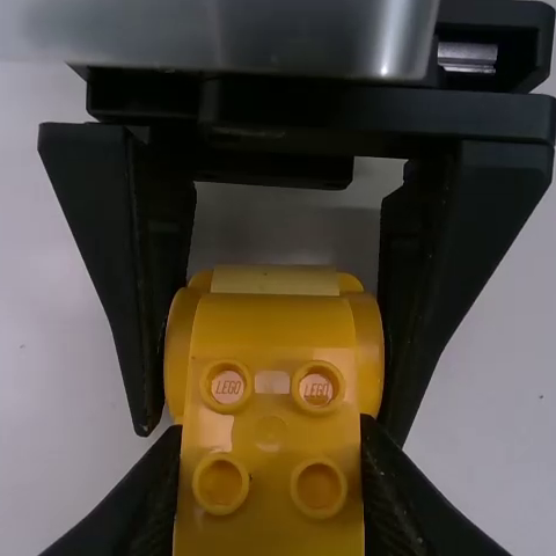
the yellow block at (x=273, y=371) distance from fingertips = 20 millimeters
